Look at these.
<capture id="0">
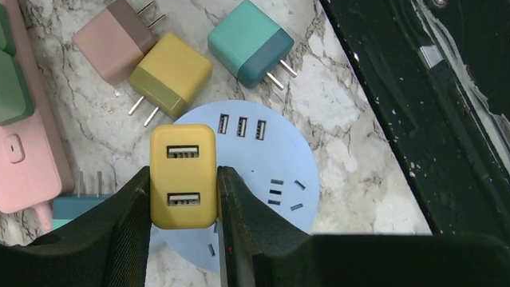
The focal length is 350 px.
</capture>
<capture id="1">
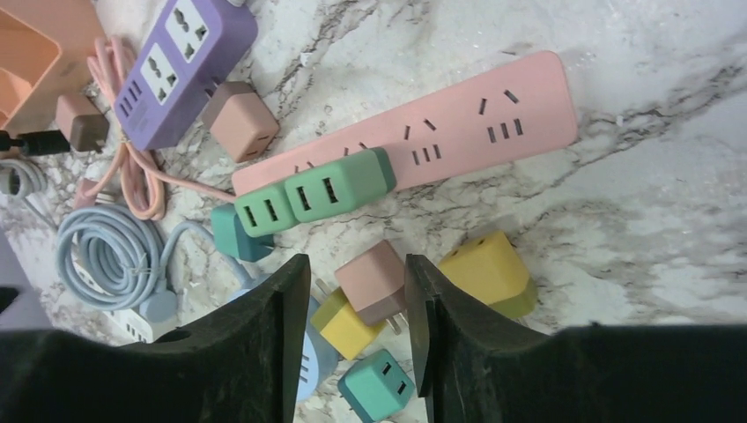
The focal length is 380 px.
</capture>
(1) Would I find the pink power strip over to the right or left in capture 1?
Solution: right
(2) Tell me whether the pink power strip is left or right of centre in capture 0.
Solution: left
